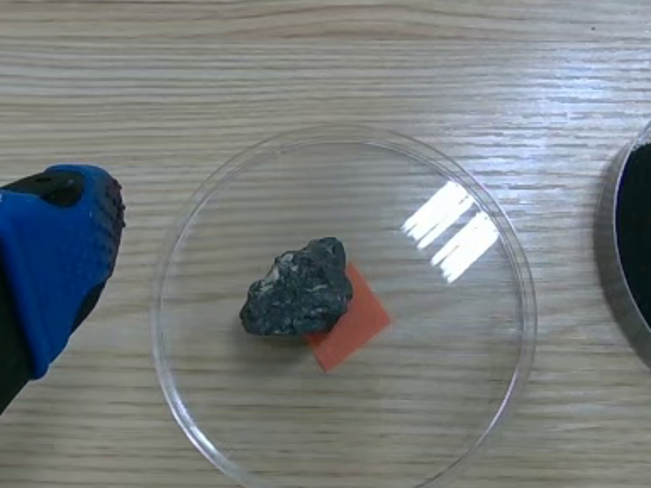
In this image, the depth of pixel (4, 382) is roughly 90 mm.
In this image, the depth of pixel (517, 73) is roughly 195 mm.
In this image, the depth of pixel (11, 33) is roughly 198 mm.
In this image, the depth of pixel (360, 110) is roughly 192 mm.
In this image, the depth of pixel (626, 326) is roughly 176 mm.
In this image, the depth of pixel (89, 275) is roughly 106 mm.
